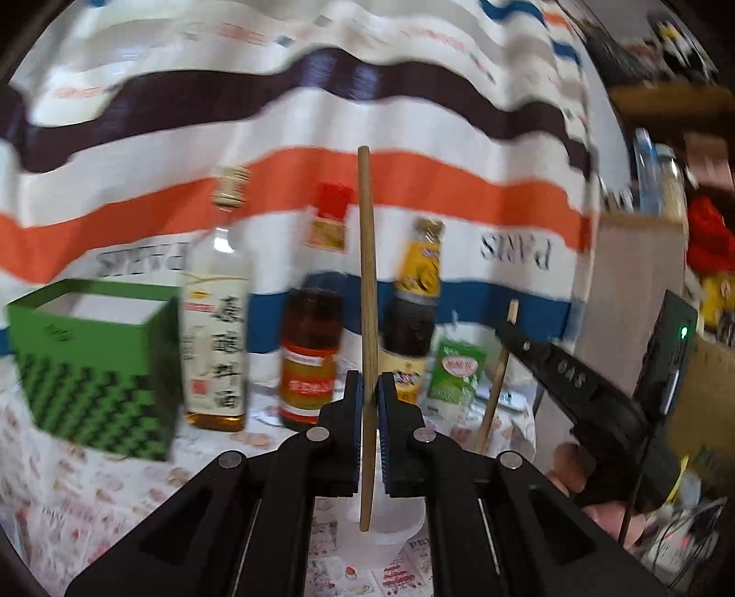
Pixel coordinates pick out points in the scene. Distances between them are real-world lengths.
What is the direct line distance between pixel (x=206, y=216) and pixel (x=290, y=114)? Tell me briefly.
Around 14.2 cm.
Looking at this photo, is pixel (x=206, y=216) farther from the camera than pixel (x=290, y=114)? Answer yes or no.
Yes.
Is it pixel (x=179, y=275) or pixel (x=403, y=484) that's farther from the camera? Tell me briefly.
Pixel (x=179, y=275) is further away.
